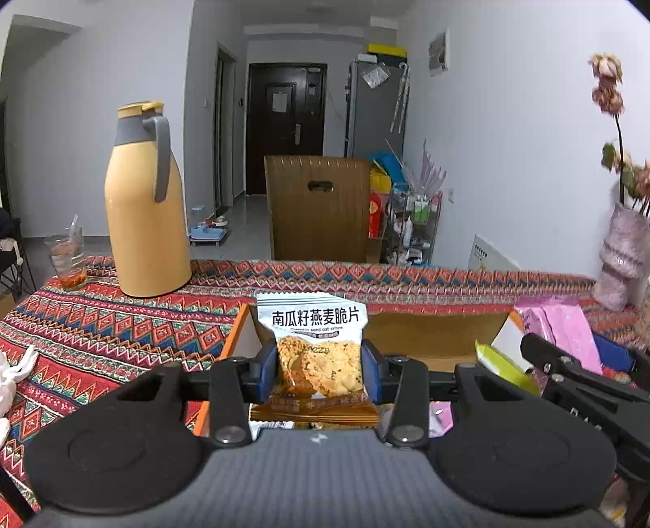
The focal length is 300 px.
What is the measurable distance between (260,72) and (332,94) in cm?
117.6

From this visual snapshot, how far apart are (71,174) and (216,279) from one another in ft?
10.346

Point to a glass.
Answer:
(68, 260)

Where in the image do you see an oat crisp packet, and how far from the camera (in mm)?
(315, 349), 149 mm

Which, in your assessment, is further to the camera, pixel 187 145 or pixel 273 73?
pixel 273 73

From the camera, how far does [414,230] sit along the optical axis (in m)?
2.041

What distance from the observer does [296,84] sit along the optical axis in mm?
3968

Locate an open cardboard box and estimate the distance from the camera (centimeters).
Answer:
(427, 329), 33.5 centimeters

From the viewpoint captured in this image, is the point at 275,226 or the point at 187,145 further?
the point at 187,145

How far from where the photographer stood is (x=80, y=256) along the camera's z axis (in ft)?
1.435

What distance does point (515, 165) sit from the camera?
1067 mm

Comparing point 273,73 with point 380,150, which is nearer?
point 380,150

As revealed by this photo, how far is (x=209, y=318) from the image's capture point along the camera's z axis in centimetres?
40.5

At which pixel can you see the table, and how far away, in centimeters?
(122,329), 36.0 centimeters

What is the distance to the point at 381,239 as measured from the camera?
190.4 cm

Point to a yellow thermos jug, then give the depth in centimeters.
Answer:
[144,203], 38.5 centimeters

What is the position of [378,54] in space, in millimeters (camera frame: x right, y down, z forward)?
(581, -2174, 2432)

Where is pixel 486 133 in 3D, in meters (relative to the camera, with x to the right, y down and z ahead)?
(0.852, -0.709, 1.275)

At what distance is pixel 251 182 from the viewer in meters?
4.594

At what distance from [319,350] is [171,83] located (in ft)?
9.175

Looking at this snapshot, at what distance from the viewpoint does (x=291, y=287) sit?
0.506 meters

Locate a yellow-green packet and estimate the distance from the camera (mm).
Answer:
(502, 366), 271 mm

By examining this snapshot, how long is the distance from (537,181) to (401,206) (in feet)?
3.628
